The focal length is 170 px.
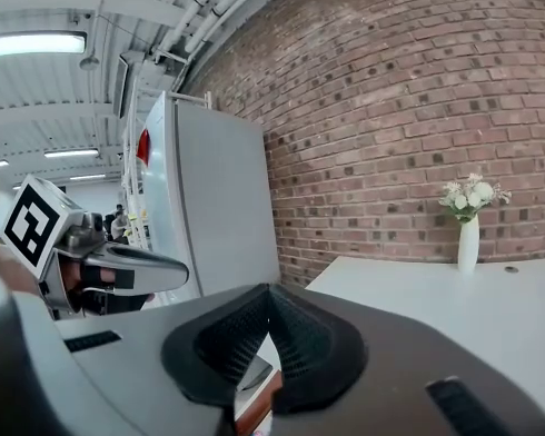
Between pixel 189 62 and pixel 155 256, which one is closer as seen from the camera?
pixel 155 256

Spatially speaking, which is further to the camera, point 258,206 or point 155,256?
point 258,206

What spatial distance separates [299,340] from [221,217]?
0.675 metres

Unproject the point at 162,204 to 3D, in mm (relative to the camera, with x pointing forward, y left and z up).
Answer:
(582, 418, 49)

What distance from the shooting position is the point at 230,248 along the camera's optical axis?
0.738 meters

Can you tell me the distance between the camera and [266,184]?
0.936 metres

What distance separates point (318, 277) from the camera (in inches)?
25.48

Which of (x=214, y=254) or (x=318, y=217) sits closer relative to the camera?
(x=214, y=254)

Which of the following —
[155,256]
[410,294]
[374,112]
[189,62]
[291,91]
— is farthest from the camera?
[189,62]

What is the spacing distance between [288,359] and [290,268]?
3.264ft

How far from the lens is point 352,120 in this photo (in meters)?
0.649

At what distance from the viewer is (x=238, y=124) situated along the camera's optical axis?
30.51 inches

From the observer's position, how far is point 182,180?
0.569m

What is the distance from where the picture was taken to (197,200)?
616mm

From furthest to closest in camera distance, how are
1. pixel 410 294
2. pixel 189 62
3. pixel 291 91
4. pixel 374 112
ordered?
pixel 189 62, pixel 291 91, pixel 374 112, pixel 410 294

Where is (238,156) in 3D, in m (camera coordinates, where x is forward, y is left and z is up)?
(0.777, 0.163, 0.296)

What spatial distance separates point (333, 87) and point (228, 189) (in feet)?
2.301

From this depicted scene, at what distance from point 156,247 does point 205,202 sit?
1.463ft

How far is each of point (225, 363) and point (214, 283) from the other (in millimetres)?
672

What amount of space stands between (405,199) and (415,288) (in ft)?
1.118

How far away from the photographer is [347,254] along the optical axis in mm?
784

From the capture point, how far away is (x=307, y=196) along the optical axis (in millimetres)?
876

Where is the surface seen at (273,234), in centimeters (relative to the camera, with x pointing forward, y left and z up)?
(96.9, -0.3, -9.2)
